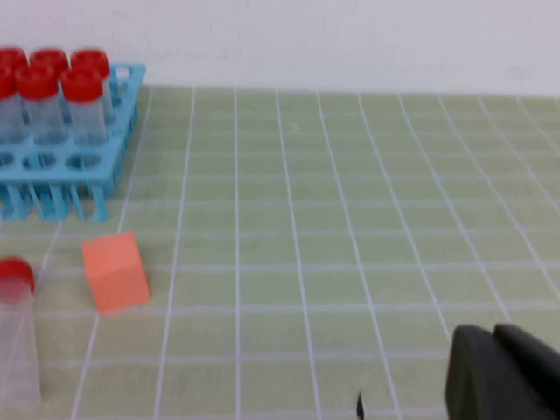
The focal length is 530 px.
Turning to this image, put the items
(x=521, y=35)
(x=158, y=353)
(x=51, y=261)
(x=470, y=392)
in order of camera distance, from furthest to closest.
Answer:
1. (x=521, y=35)
2. (x=51, y=261)
3. (x=158, y=353)
4. (x=470, y=392)

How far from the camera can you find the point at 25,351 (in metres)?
0.324

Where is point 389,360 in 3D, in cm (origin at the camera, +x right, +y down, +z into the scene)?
(7.3, 9.1, 33.4)

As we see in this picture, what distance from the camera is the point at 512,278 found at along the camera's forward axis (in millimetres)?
393

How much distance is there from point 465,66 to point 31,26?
461 mm

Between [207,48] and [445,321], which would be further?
[207,48]

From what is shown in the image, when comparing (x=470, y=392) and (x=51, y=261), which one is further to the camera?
(x=51, y=261)

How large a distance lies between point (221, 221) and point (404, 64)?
0.296m

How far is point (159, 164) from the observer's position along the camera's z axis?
1.591ft

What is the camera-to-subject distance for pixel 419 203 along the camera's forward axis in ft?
1.498

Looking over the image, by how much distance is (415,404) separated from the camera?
31.1cm

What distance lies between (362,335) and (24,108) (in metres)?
0.294

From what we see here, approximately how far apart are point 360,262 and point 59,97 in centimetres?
25.5

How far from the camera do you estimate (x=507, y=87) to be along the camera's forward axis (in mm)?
604

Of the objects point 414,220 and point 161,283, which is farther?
point 414,220

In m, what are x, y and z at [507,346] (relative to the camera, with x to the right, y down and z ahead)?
(0.044, 0.025, 0.101)

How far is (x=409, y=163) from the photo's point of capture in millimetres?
500

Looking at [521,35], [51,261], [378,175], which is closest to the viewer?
[51,261]

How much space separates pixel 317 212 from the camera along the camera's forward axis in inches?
17.41

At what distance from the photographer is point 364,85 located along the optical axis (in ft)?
1.960

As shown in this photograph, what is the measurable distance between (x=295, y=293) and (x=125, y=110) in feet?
0.719

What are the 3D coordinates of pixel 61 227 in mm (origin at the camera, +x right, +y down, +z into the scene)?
(-164, 9, 414)

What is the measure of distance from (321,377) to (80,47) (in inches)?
17.05
